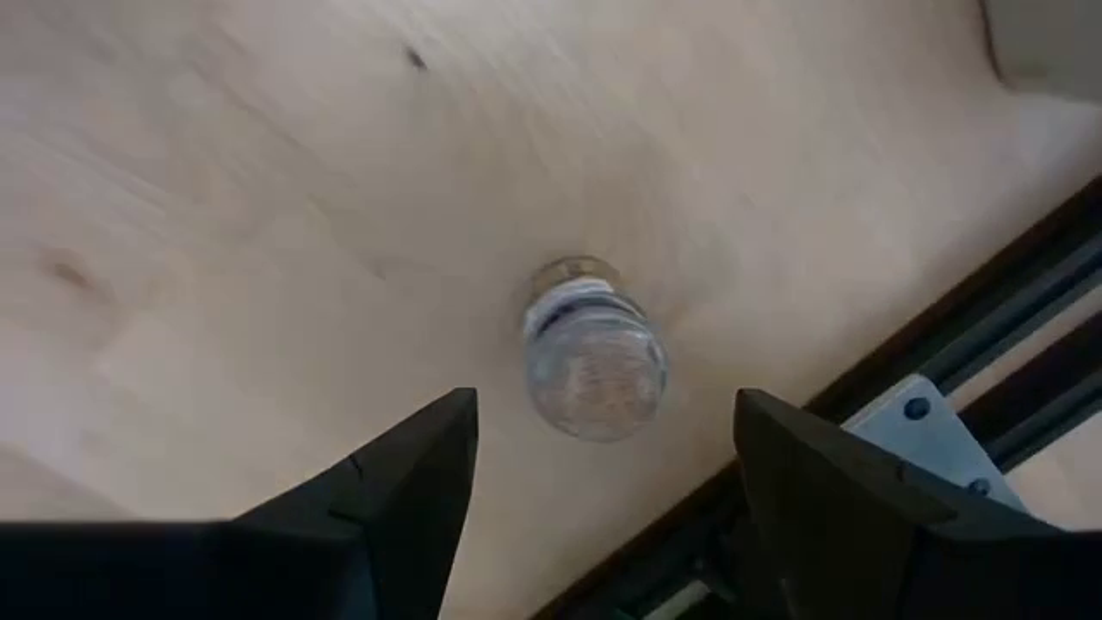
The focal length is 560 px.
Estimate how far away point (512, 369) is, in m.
0.204
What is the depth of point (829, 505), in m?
0.074
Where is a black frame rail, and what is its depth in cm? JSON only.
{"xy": [965, 328], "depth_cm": 19.8}
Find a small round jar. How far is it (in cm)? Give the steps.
Pixel: (593, 352)
Opposite edges: (525, 354), (659, 344)
Apparent size = √((659 - 525)² + (354 - 344)²) = 134 px
Actual size ≈ 3.7 cm
Distance = focal length · actual size / apparent size = 560 · 3.7 / 134 = 15.5 cm
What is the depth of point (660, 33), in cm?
16.7
